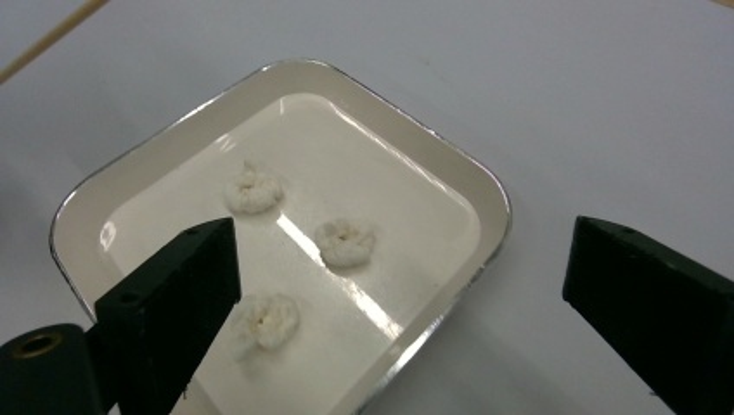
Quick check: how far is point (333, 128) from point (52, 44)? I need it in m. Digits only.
0.206
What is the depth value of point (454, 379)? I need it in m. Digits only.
0.136
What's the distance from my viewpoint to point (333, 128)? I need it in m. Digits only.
0.197
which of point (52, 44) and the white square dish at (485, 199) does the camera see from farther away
point (52, 44)
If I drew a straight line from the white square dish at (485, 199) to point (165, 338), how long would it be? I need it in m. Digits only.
0.131
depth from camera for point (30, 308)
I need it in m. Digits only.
0.154
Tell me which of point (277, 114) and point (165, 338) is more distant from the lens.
point (277, 114)
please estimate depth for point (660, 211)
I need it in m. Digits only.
0.169
